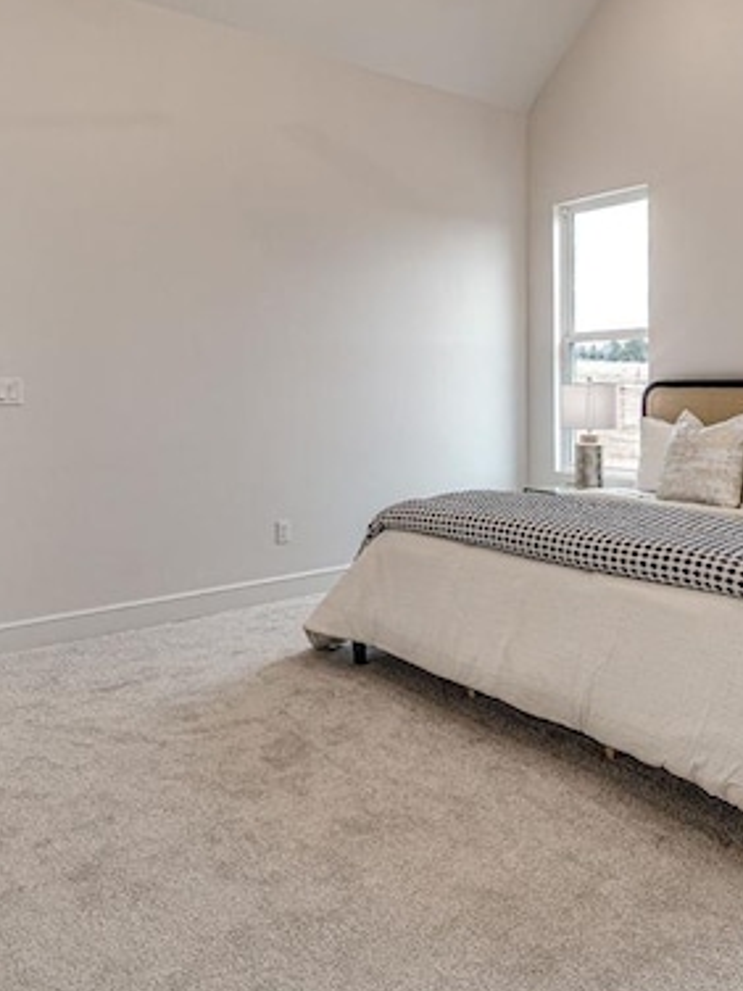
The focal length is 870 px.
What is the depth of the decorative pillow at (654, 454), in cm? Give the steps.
Edges: (659, 418), (641, 491)
Physical size ≈ 38.2 cm
Size in pixels = √((659 - 641)² + (491 - 418)²) = 75 px
Distance = focal length · physical size / size in pixels = 870 · 38.2 / 75 = 443.1 cm
